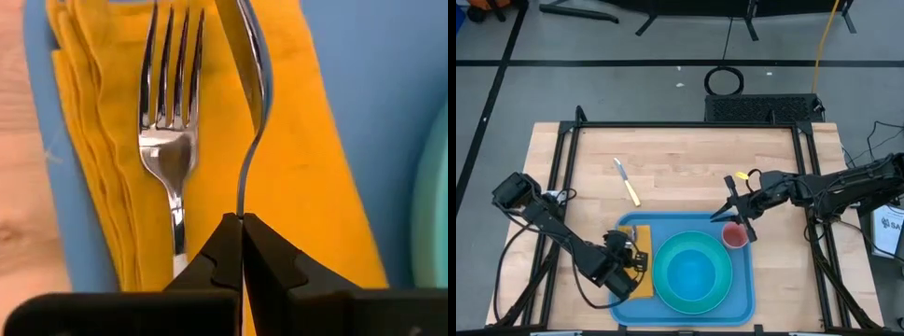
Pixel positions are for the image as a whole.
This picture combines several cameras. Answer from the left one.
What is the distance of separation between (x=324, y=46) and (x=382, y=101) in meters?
0.044

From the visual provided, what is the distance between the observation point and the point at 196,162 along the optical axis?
0.124 meters

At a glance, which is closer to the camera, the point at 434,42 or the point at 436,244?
the point at 436,244

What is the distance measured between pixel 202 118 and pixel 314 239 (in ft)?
0.246

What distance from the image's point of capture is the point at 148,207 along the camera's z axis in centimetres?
12.1

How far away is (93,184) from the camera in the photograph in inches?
4.80

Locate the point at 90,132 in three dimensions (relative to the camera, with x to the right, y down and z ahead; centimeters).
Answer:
(-5.5, -1.5, 12.2)

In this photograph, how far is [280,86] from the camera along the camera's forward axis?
14.3 centimetres

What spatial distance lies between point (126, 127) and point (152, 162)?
19 mm

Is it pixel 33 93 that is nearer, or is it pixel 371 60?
pixel 33 93

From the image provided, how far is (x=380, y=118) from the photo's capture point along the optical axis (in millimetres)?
166

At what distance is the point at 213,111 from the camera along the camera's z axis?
0.131 m

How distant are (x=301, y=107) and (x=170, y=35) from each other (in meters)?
0.068

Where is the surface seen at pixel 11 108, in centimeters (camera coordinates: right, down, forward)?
(-9.0, -2.5, 12.2)

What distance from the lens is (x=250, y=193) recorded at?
134mm

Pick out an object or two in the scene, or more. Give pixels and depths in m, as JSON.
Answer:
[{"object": "silver fork", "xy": [169, 140], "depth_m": 0.121}, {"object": "folded yellow napkin", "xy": [300, 159], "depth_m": 0.142}]

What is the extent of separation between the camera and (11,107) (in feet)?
0.401

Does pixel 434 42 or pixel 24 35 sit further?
pixel 434 42
